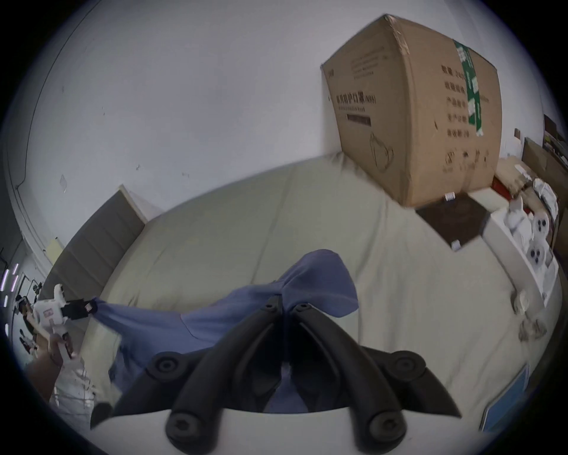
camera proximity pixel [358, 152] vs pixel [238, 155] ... pixel [358, 152]
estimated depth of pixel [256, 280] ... 35.1 cm
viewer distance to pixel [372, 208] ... 42.0 cm
